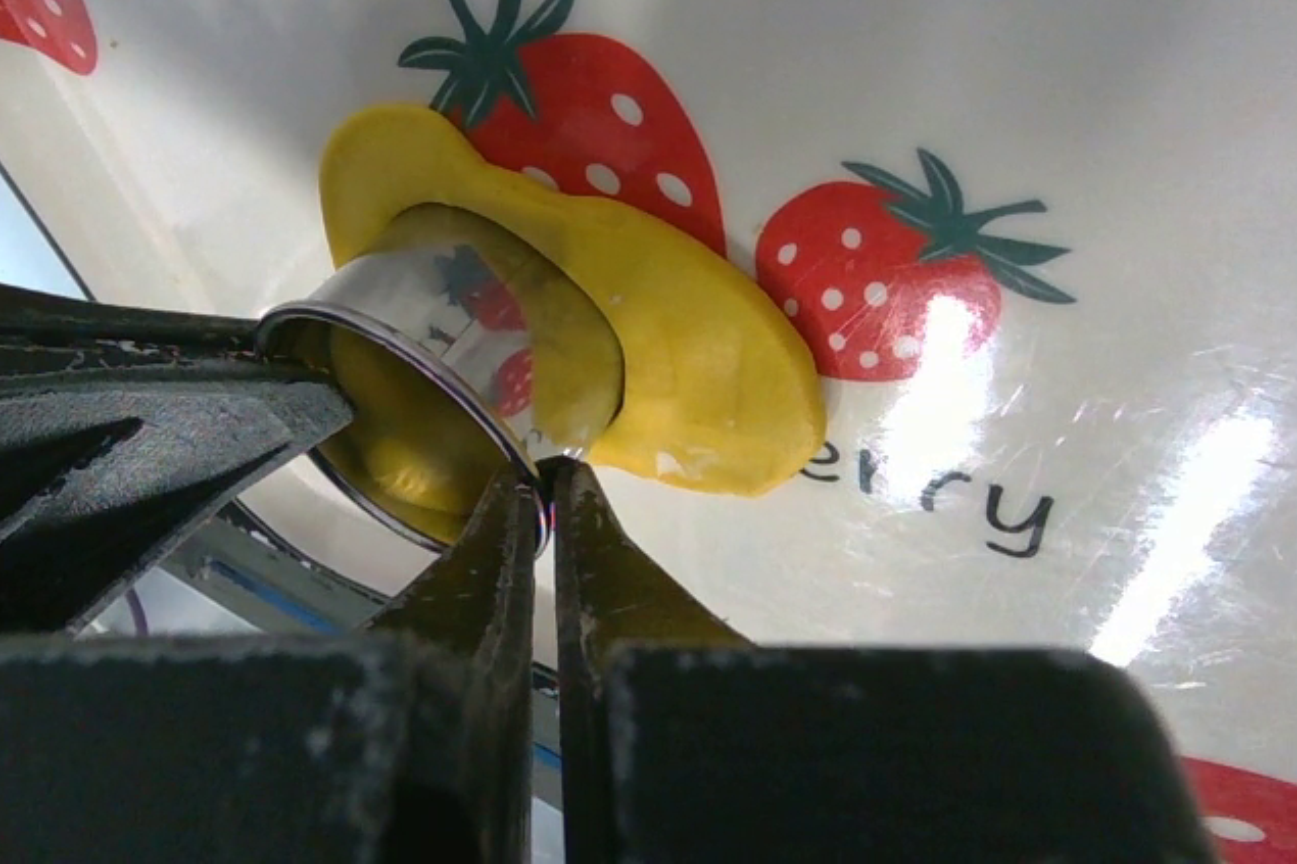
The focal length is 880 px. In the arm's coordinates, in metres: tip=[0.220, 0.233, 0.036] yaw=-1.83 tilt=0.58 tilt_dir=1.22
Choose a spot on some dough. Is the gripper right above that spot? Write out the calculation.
Dough: at (697, 364)
Going straight down, the gripper lands at: (590, 425)
Offset right in the image ≈ 0.015 m
Offset up in the image ≈ 0.020 m
Image right, in the arm's axes = (cos(yaw), sin(yaw)) = (cos(-1.83), sin(-1.83)) = (-0.256, -0.967)
Image up, in the arm's axes = (-sin(yaw), cos(yaw)) = (0.967, -0.256)
Move = offset right × image right + offset up × image up = 0.015 × (-0.256, -0.967) + 0.020 × (0.967, -0.256) = (0.015, -0.020) m
New position = tip + move = (0.220, 0.233) + (0.015, -0.020) = (0.235, 0.213) m
Length of the move = √(0.015² + (-0.020)²) = 0.025 m
Lined up (within 0.02 m)? 0.025 ≥ 0.02, so no
